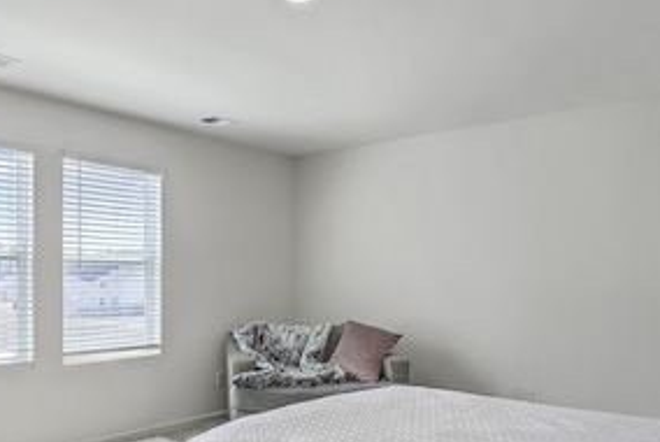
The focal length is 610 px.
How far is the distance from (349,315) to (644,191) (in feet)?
7.81

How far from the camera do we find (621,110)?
4.75 metres

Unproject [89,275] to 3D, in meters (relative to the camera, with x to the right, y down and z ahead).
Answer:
(-1.76, 0.40, 4.18)

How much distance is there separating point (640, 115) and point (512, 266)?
1268 millimetres

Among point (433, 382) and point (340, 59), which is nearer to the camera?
point (340, 59)

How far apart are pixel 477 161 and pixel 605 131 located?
0.86 m

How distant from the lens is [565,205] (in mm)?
4887

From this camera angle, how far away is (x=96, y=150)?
4.26 m

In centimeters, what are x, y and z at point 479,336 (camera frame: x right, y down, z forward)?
(110, 93, 512)

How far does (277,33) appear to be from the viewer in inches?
125

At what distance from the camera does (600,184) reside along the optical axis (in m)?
4.78

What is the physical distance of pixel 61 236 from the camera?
3971 millimetres

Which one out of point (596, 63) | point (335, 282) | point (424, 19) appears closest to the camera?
point (424, 19)

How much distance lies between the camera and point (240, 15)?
292 cm

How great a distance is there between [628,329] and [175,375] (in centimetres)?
323

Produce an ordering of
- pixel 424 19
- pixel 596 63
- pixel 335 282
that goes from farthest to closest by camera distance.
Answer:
1. pixel 335 282
2. pixel 596 63
3. pixel 424 19

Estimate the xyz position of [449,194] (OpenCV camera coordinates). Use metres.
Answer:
(0.89, -0.19, 5.35)

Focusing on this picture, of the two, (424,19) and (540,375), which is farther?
(540,375)

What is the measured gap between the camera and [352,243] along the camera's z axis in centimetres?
579

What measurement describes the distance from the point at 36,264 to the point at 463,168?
3.39 metres

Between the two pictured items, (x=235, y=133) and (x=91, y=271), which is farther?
(x=235, y=133)

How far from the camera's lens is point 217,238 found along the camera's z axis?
17.2ft

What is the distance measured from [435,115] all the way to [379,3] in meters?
2.04
